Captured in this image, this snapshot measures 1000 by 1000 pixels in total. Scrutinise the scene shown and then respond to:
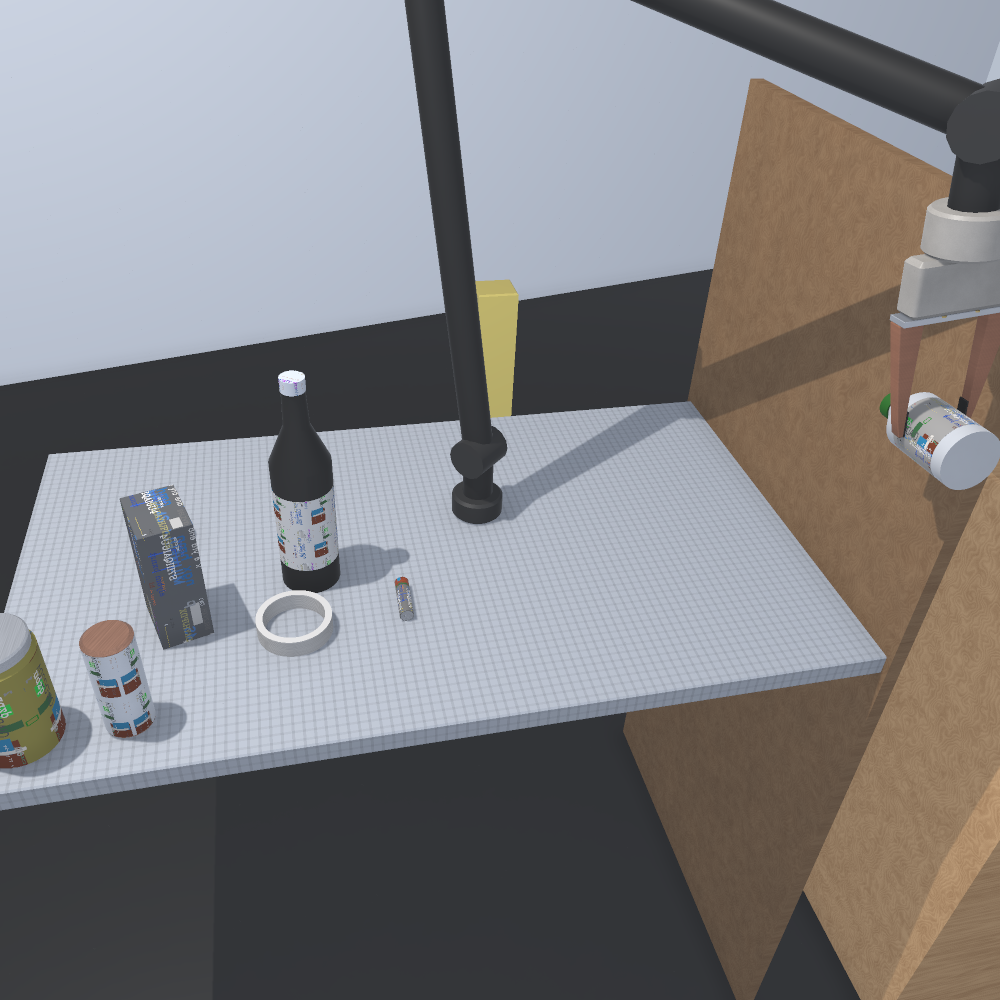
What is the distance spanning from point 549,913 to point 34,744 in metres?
1.20

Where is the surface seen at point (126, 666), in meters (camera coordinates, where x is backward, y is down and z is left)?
(-0.940, 0.172, 0.385)

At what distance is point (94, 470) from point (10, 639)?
21.13 inches

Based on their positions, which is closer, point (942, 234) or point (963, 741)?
point (942, 234)

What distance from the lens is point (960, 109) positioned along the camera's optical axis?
0.74 metres

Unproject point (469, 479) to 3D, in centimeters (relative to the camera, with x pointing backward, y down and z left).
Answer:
(-130.0, -2.9, 4.3)

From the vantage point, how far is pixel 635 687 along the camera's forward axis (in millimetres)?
1090

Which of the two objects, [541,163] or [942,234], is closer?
[942,234]

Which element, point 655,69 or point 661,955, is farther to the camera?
point 655,69

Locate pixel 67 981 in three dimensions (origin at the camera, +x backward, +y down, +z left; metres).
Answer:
(-1.682, 0.888, 0.797)

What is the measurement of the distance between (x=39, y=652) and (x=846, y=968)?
1591 millimetres

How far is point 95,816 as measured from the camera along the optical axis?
6.420 feet

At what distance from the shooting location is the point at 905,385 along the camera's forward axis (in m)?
0.87

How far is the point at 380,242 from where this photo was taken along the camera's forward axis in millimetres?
3705

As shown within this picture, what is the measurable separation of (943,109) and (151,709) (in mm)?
966

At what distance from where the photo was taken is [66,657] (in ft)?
3.56

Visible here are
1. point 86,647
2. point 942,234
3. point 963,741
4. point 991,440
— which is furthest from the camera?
point 963,741

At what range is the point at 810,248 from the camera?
48.25 inches

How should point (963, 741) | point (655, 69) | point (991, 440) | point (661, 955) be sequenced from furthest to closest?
point (655, 69), point (661, 955), point (963, 741), point (991, 440)

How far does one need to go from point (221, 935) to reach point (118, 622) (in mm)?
1090

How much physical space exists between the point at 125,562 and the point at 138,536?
0.25m

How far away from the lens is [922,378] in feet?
3.39

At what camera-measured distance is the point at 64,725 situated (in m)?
0.99
